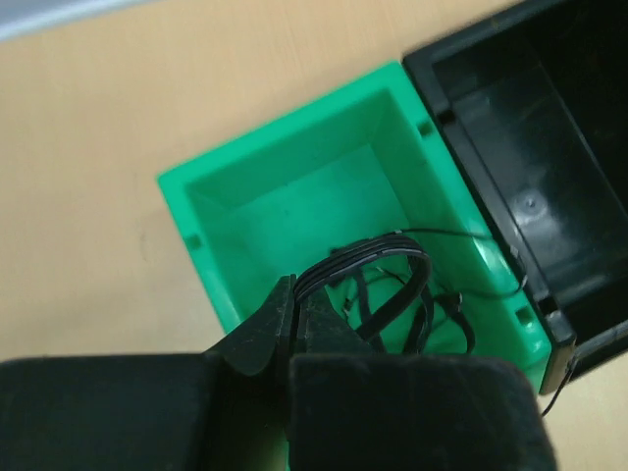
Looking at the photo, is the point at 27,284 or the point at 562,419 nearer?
the point at 562,419

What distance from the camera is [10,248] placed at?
0.25m

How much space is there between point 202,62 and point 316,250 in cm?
14.8

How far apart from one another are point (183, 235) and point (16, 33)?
0.23m

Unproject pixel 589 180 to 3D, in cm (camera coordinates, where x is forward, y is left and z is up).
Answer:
(23.4, -16.8, 3.8)

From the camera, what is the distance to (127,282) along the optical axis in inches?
9.66

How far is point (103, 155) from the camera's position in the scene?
253mm

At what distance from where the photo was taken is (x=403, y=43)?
250 millimetres

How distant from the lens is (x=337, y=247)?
238 millimetres

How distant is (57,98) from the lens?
0.26 meters

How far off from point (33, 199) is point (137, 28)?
0.14m

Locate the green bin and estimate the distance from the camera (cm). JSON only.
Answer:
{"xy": [280, 137], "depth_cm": 16.8}

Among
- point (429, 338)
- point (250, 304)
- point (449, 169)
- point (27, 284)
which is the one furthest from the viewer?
point (27, 284)

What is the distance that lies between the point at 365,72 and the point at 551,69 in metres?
0.11

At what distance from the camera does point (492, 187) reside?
0.529 feet

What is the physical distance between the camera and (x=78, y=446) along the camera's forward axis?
0.03 metres

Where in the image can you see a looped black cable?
(373,249)

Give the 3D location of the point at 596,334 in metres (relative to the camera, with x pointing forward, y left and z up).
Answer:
(0.190, -0.139, -0.046)

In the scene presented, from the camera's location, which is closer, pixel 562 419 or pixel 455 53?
pixel 455 53
